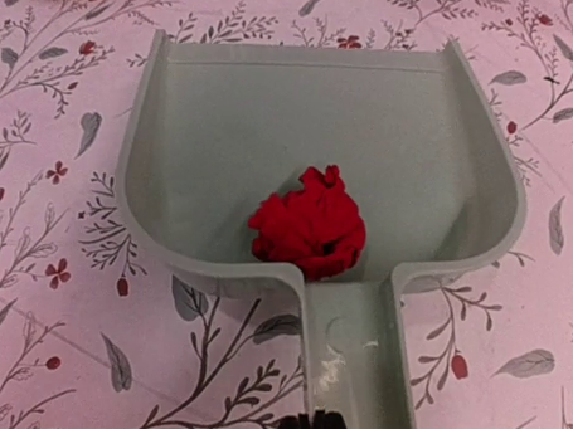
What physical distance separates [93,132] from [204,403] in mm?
147

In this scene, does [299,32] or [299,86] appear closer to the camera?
[299,86]

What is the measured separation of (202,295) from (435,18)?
205 mm

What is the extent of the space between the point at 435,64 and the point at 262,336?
144mm

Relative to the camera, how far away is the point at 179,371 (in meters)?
0.165

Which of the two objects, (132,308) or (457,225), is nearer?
(457,225)

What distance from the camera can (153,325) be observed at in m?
0.173

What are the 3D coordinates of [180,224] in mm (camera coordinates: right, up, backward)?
(-38, -4, -153)

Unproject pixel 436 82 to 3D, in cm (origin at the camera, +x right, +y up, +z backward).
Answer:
(6.8, 6.0, -18.1)

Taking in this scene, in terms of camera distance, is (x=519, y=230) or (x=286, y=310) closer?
(x=519, y=230)

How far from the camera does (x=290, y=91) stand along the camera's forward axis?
0.175 m

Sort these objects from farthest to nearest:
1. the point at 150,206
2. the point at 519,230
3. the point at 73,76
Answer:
the point at 73,76, the point at 150,206, the point at 519,230

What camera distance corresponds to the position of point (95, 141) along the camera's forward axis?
0.685ft

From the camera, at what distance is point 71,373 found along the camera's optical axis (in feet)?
0.544

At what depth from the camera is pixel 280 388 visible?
162mm

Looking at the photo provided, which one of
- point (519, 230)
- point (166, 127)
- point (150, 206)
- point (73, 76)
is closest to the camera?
point (519, 230)

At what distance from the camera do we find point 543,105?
0.206m

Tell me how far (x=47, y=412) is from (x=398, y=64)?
225 mm

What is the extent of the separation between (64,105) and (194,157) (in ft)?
0.380

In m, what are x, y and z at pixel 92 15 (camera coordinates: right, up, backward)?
(-0.131, 0.132, -0.247)

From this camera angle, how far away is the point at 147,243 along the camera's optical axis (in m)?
0.116

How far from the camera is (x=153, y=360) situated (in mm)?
167

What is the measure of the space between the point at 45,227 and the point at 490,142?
205mm
